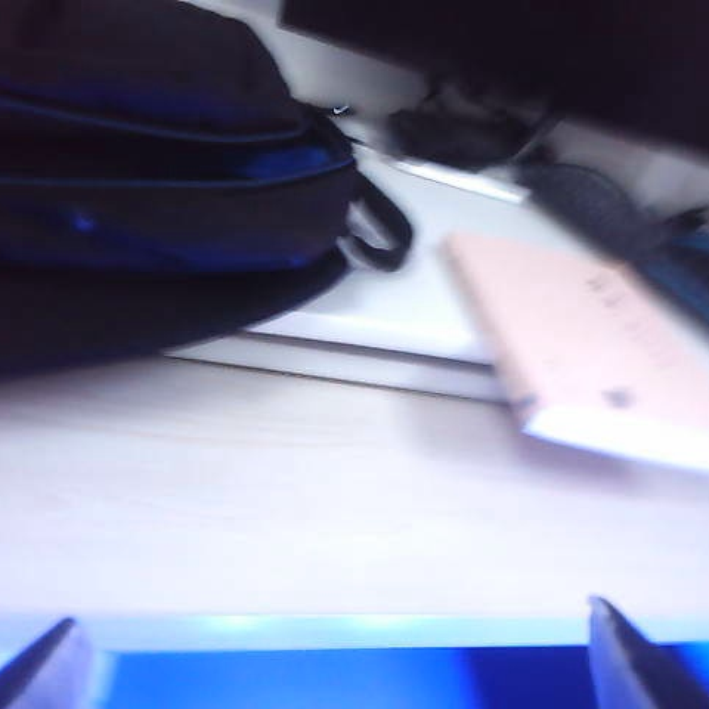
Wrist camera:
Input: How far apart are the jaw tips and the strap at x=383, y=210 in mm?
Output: 410 mm
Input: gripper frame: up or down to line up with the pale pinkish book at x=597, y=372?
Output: Down
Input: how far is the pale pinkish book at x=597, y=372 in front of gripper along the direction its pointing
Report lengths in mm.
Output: 284 mm
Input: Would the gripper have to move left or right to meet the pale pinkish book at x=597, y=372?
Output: Right
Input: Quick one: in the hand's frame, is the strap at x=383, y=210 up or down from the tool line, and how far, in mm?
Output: Down by 61 mm
